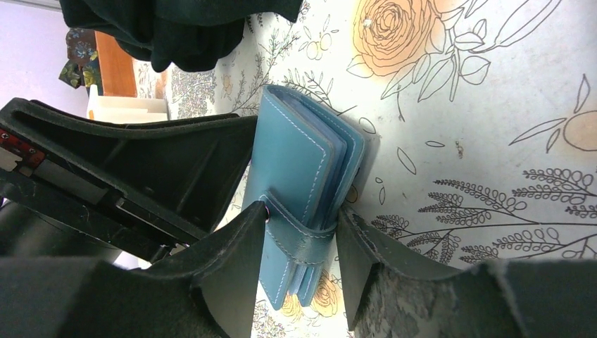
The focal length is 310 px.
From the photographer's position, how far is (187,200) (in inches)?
6.28

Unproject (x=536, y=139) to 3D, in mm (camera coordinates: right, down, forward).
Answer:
(68, -10, 88)

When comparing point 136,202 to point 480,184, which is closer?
point 480,184

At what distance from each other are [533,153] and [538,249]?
0.094 ft

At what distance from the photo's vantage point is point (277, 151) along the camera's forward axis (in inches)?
5.97

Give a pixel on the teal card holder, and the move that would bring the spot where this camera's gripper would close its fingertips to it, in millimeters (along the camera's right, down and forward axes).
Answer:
(303, 170), offset (2, -19, -15)

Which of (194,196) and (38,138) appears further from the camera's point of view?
(194,196)

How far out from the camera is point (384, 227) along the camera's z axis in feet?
0.438

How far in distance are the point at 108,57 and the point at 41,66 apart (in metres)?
0.319

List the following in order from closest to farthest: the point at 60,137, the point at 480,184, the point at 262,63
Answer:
the point at 480,184 < the point at 60,137 < the point at 262,63

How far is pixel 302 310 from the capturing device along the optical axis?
0.622ft

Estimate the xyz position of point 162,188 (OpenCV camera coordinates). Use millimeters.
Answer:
(-70, 8, 153)

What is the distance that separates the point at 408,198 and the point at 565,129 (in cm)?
5.4

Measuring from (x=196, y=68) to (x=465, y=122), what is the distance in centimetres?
17.5

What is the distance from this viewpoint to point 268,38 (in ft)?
0.624

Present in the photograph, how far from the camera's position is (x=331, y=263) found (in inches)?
6.45

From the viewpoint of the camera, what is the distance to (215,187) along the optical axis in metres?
0.172

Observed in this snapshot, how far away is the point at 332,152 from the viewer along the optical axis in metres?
0.121
